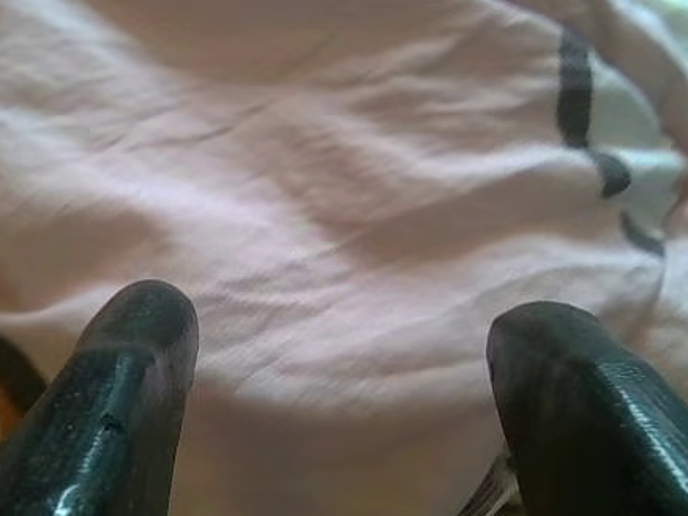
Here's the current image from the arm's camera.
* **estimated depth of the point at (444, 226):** 0.172 meters
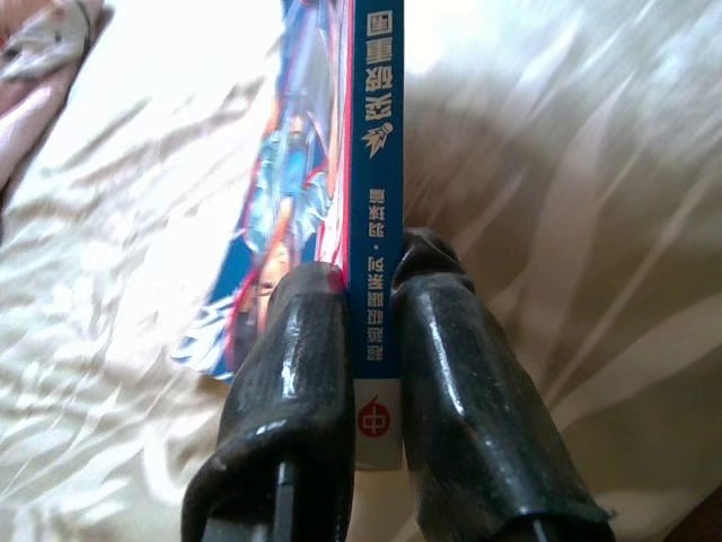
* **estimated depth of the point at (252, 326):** 0.191 meters
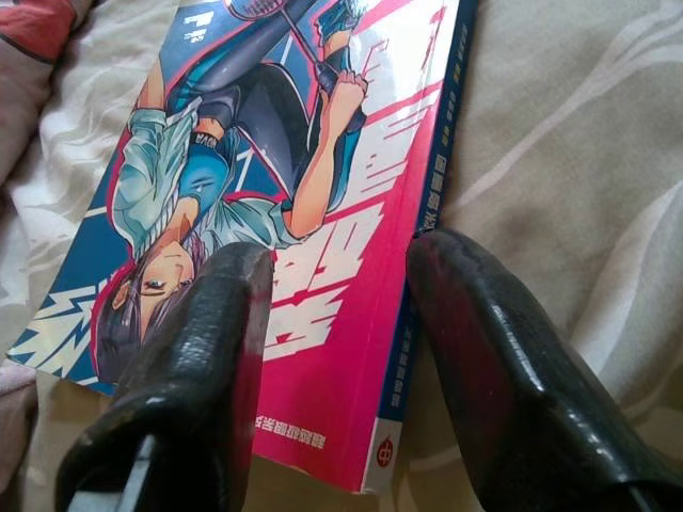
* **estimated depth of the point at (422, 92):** 0.125 meters
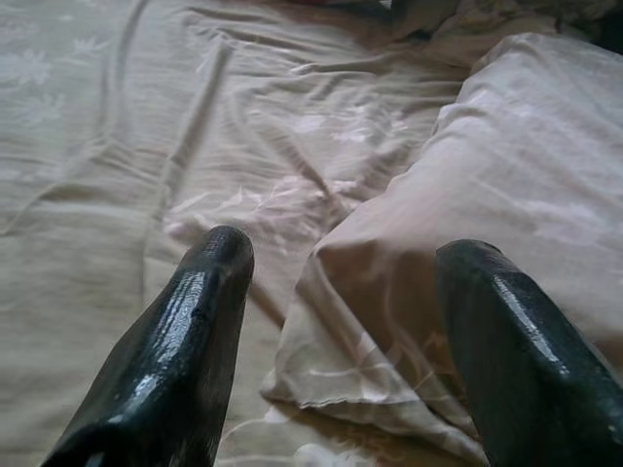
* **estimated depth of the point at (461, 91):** 0.556 meters
